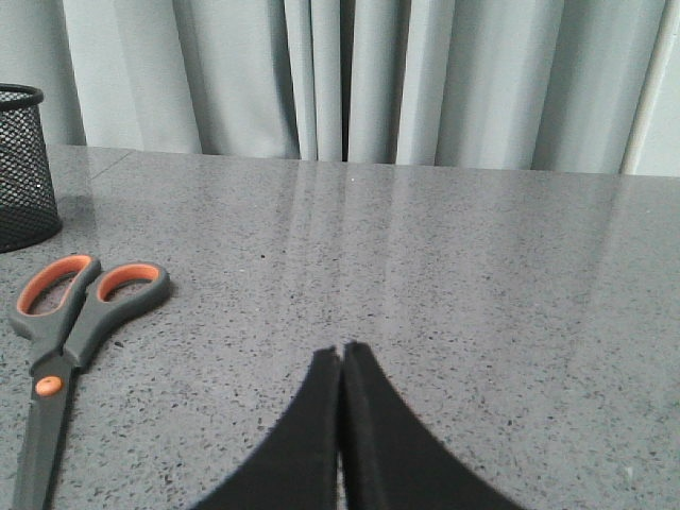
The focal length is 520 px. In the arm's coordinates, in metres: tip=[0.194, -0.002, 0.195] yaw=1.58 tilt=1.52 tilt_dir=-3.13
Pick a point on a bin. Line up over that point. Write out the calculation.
Bin: pixel (23, 164)
Where the gripper would land: below the picture
Gap right in the picture ≈ -0.209 m
Gap up in the picture ≈ 0.251 m
Picture right, in the arm's axes = (cos(yaw), sin(yaw)) = (cos(1.58), sin(1.58)) = (-0.009, 1.000)
Picture up, in the arm's axes = (-sin(yaw), cos(yaw)) = (-1.000, -0.009)
Move = gap right · picture right + gap up · picture up = -0.209 · (-0.009, 1.000) + 0.251 · (-1.000, -0.009) = (-0.249, -0.211) m
Goal = tip + move = (0.194, -0.002) + (-0.249, -0.211) = (-0.055, -0.213) m
Length of the move = √((-0.249)² + (-0.211)²) = 0.326 m
Lined up before moving (within 0.02 m)? 0.326 ≥ 0.02, so no
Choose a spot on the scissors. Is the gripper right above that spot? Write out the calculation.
Scissors: pixel (67, 340)
Where the gripper would land: below the picture
Gap right in the picture ≈ -0.131 m
Gap up in the picture ≈ 0.121 m
Picture right, in the arm's axes = (cos(yaw), sin(yaw)) = (cos(1.58), sin(1.58)) = (-0.009, 1.000)
Picture up, in the arm's axes = (-sin(yaw), cos(yaw)) = (-1.000, -0.009)
Move = gap right · picture right + gap up · picture up = -0.131 · (-0.009, 1.000) + 0.121 · (-1.000, -0.009) = (-0.120, -0.132) m
Goal = tip + move = (0.194, -0.002) + (-0.120, -0.132) = (0.074, -0.134) m
Length of the move = √((-0.120)² + (-0.132)²) = 0.178 m
Lined up (within 0.02 m)? 0.178 ≥ 0.02, so no
